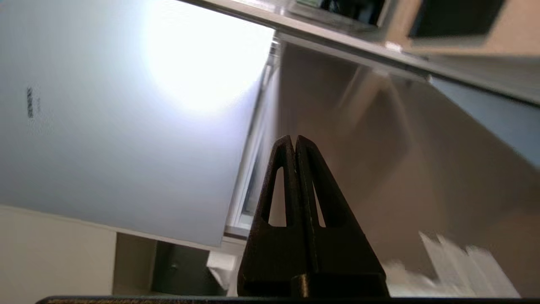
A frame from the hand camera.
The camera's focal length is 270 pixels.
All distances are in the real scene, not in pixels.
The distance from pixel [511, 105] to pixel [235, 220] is 82 centimetres.
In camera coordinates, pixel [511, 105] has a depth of 69 centimetres.
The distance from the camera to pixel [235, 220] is 84 centimetres.
